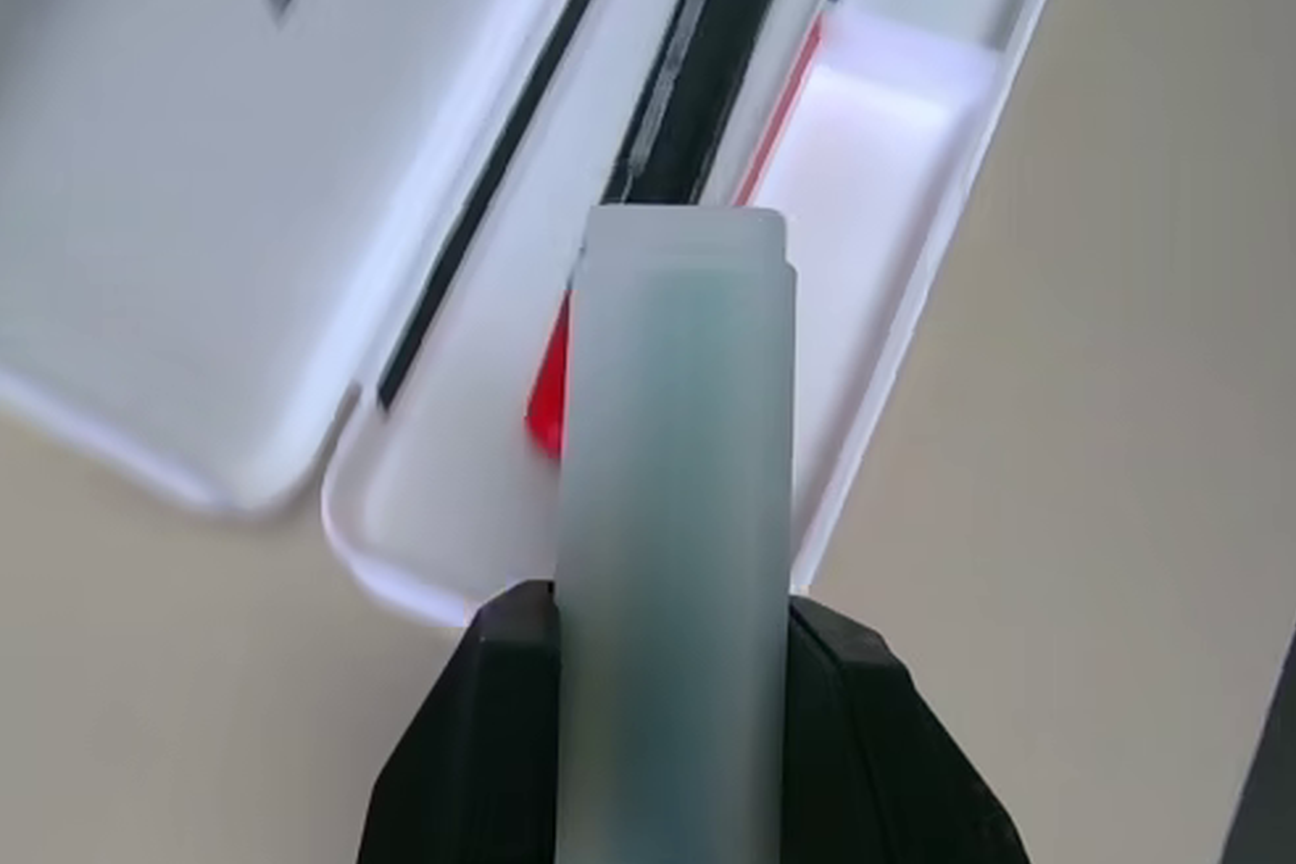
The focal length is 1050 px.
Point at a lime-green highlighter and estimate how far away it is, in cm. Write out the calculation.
Location: (680, 412)
Opposite edges: (558, 616), (785, 622)
Size in the image = sqrt((785 - 558)^2 + (622 - 616)^2) = 227 px
True size: about 2.4 cm
Depth = focal length * true size / size in the image = 1050 * 2.4 / 227 = 11.1 cm
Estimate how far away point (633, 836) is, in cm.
10.6
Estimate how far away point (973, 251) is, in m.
0.20
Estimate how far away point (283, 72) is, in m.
0.17
